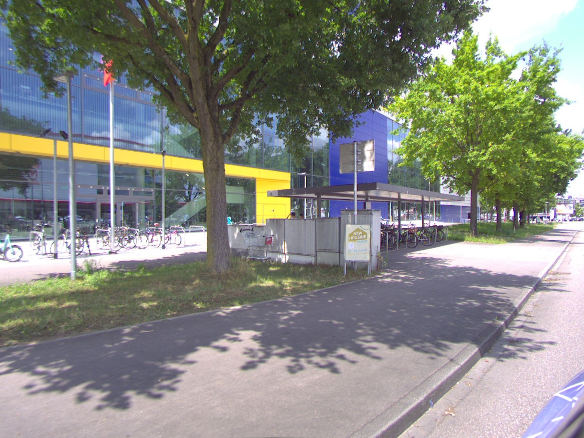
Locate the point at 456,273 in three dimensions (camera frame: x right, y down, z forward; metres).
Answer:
(4.25, 1.35, 9.60)

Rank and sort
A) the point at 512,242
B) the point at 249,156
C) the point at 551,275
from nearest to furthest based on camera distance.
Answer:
the point at 551,275
the point at 512,242
the point at 249,156

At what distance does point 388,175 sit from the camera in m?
54.2

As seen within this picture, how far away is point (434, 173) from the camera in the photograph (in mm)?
36832

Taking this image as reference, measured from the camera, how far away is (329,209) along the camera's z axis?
40.9m

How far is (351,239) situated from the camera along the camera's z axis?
902 centimetres

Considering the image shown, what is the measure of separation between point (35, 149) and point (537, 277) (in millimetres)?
21391

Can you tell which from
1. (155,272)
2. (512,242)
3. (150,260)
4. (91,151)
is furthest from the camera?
(512,242)

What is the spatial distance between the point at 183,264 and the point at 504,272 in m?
8.93

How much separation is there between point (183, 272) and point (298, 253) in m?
3.84

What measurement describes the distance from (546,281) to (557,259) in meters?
5.47

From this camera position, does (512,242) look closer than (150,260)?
No

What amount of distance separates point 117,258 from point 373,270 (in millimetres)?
8586

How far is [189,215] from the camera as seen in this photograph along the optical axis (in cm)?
4672

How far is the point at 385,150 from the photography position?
5366 centimetres

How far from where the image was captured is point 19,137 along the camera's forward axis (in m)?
17.2

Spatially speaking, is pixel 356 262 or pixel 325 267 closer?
pixel 356 262

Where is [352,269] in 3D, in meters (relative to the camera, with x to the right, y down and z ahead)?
(1.53, 1.23, 9.27)

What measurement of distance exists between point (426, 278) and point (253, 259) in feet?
19.0

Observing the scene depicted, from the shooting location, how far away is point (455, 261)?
1231cm

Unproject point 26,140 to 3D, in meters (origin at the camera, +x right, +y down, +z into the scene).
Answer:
(-13.22, -3.75, 17.39)

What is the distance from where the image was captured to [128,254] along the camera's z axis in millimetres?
13375

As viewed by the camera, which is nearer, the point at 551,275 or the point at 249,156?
the point at 551,275
